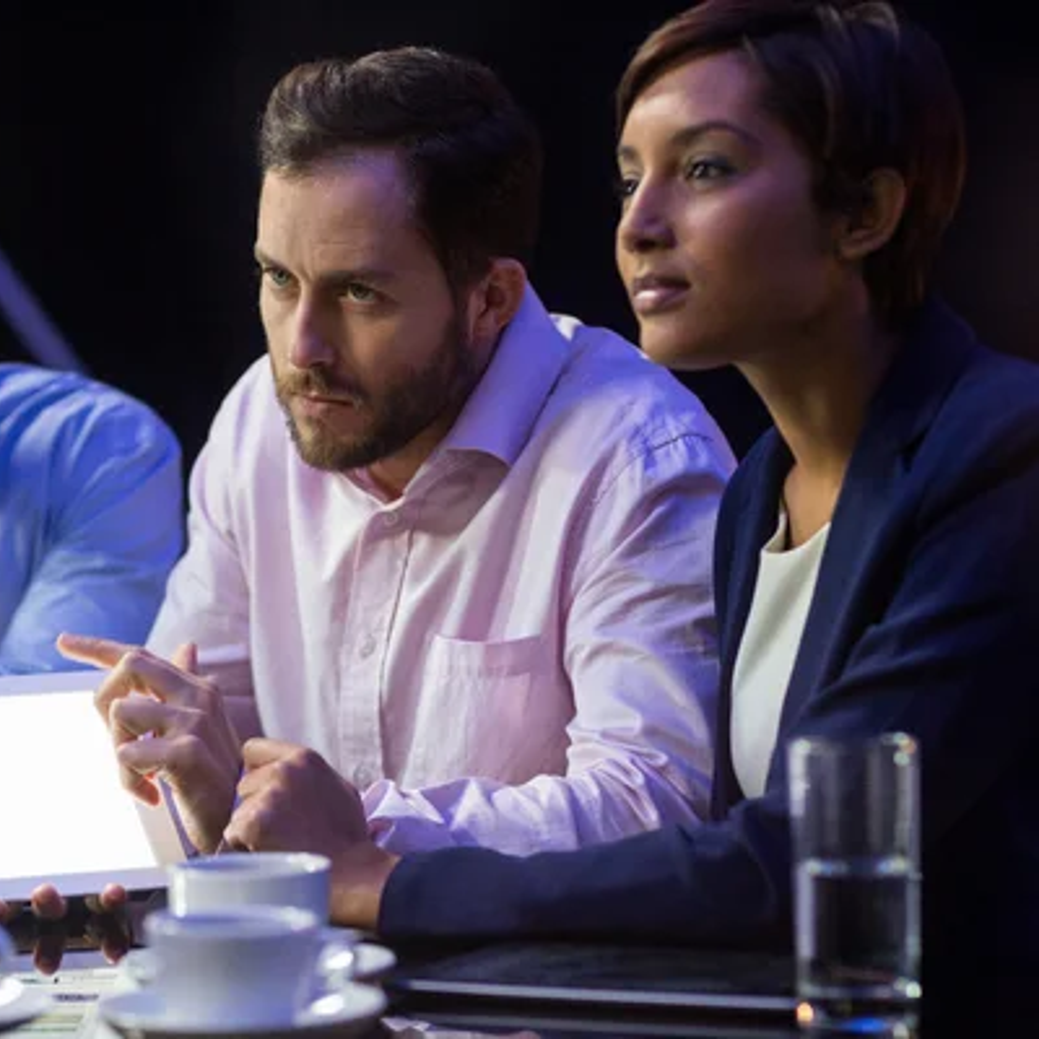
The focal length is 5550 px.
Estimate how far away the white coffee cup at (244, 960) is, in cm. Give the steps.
Edges: (147, 946), (322, 946)
True size ≈ 8.3 cm
Apparent size = 322 − 147 = 175 px
Depth = focal length × true size / apparent size = 5550 × 8.3 / 175 = 263.2 cm
